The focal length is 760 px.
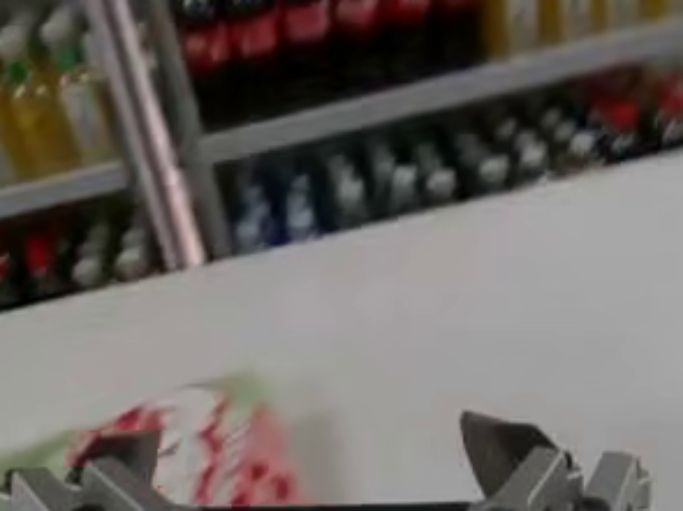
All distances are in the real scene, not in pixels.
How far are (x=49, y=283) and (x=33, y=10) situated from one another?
16.20 inches

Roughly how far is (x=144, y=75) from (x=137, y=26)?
0.06 m

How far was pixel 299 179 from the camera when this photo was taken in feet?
4.15

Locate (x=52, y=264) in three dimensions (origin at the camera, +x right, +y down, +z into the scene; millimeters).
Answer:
(-442, 14, 1127)

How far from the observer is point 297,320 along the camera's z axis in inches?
19.37

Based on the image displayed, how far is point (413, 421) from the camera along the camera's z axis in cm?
39.1

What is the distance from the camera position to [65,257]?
1.17 m

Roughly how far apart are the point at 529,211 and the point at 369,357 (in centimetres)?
19.2

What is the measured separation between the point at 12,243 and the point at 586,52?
3.007 feet

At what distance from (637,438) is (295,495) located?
6.30 inches

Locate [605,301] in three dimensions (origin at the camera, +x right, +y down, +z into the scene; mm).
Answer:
(153, 27, 451)

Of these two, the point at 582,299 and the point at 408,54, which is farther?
the point at 408,54

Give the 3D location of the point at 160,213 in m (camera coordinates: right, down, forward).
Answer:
(-0.236, -0.054, 0.974)

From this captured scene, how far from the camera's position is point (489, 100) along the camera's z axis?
1355 millimetres

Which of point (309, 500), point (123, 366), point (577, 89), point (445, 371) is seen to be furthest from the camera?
point (577, 89)

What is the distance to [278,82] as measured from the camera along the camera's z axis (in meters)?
1.08

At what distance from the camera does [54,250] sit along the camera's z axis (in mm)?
1147

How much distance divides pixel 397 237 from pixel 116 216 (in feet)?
2.74

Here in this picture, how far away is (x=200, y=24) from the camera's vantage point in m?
1.02

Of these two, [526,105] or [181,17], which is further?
[526,105]

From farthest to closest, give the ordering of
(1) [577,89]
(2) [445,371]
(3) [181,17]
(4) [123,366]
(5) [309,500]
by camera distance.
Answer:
1. (1) [577,89]
2. (3) [181,17]
3. (4) [123,366]
4. (2) [445,371]
5. (5) [309,500]

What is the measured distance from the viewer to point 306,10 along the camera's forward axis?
1034 mm

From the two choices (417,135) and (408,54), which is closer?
(408,54)
